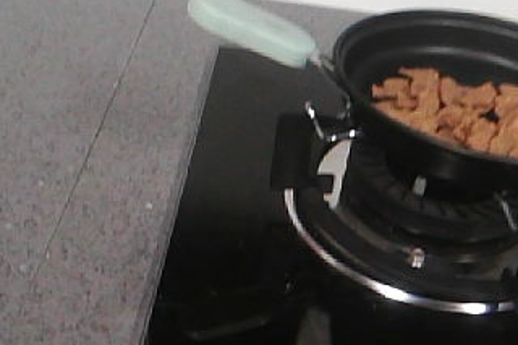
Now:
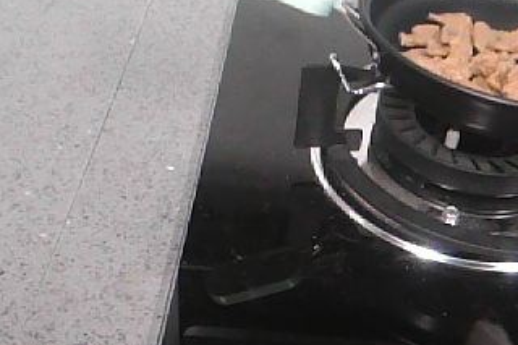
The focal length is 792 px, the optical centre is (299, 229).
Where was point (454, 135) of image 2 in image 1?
[421, 182]
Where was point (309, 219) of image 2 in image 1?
[282, 258]
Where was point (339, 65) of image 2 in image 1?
[313, 113]
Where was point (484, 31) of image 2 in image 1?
[451, 87]
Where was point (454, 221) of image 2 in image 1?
[420, 263]
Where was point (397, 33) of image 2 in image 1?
[369, 85]
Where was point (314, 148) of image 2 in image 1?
[288, 190]
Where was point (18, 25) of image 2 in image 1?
[4, 65]
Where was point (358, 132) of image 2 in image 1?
[330, 176]
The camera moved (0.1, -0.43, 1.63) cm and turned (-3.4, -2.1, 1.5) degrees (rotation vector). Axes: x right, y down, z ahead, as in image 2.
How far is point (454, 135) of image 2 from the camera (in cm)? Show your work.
Match in image 1: (421, 182)
Lens distortion: small
Without the rotation = (421, 182) rotated by (3.4, 2.1, -1.5) degrees = (450, 131)
Disparity in x = 450 - 454 = -4 px, too small to triangulate
Estimated depth ≈ 40.1 cm
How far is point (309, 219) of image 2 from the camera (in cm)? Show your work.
Match in image 1: (282, 258)
Lens distortion: small
Without the rotation = (282, 258) rotated by (3.4, 2.1, -1.5) degrees = (311, 211)
Disparity in y = 211 - 219 = -8 px, too small to triangulate
Estimated depth ≈ 40.5 cm
